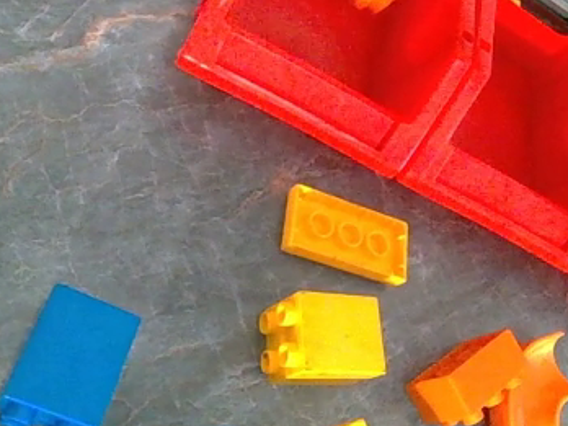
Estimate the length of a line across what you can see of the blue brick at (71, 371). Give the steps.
Actual size: about 3.1 cm
Opposite edges: (22, 351), (113, 389)
Size in the image = sqrt((113 - 22)^2 + (389 - 351)^2) = 99 px
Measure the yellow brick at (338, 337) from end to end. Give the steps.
Actual size: about 4.7 cm
Opposite edges: (266, 337), (381, 337)
Size in the image = 381 - 266 = 115 px
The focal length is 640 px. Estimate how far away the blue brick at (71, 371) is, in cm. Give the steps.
Distance from the camera = focal length * actual size / size in the image = 640 * 3.1 / 99 = 20.0 cm
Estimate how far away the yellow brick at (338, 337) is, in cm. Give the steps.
Distance from the camera = focal length * actual size / size in the image = 640 * 4.7 / 115 = 26.2 cm
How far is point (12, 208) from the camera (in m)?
0.25
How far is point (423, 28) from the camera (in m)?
0.34
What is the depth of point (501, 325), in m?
0.34
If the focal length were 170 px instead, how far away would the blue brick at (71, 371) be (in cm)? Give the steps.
Distance from the camera = focal length * actual size / size in the image = 170 * 3.1 / 99 = 5.3 cm
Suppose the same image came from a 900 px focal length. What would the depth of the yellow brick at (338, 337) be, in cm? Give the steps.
Distance from the camera = focal length * actual size / size in the image = 900 * 4.7 / 115 = 36.8 cm
